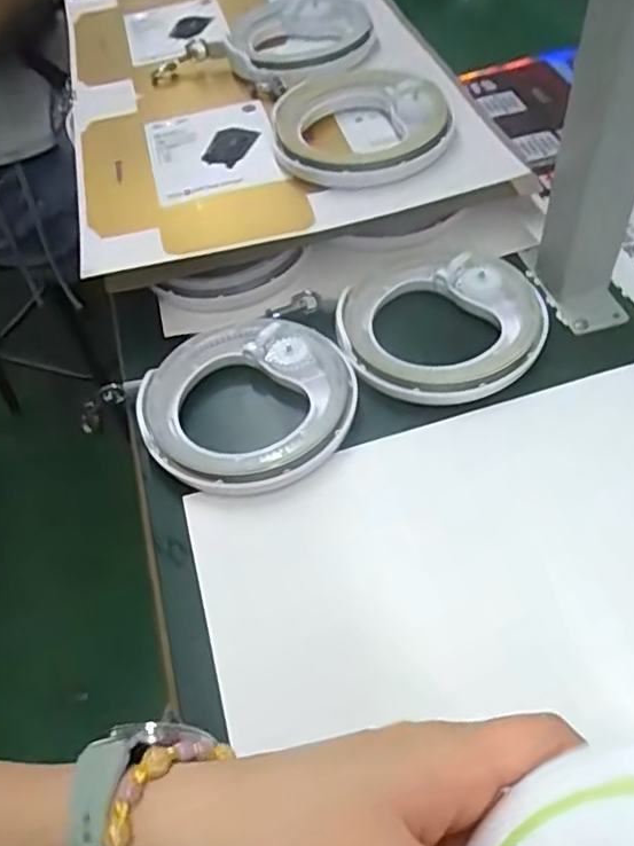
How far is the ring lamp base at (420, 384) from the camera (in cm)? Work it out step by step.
Opposite edges: (335, 328), (548, 328)
True span ≈ 13.7 cm
Span in pixels = 548 - 335 = 213 px
Focal length ≈ 660 px
Depth = focal length · true span / span in pixels = 660 · 13.7 / 213 = 42.5 cm
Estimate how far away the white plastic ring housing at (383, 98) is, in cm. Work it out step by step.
Opposite edges: (273, 140), (453, 115)
True span ≈ 13.3 cm
Span in pixels = √((453 - 273)² + (140 - 115)²) = 182 px
Depth = focal length · true span / span in pixels = 660 · 13.3 / 182 = 48.2 cm
